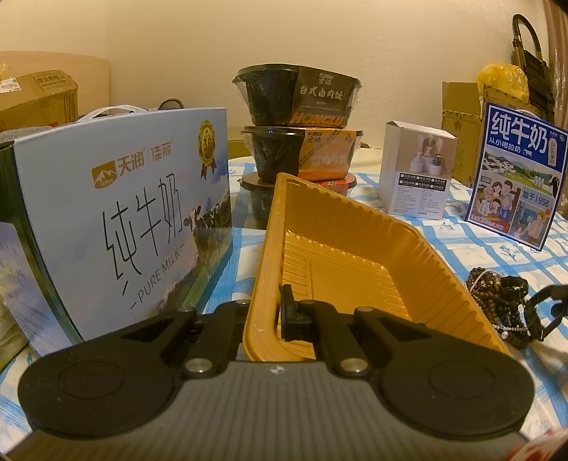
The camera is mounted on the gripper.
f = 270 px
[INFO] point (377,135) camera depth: 124 centimeters
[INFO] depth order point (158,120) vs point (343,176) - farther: Point (343,176)
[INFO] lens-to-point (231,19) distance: 95 centimeters
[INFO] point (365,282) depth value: 30 centimeters
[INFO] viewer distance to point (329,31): 100 centimeters
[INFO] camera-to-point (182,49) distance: 100 centimeters
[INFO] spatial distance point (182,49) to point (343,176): 110 centimeters
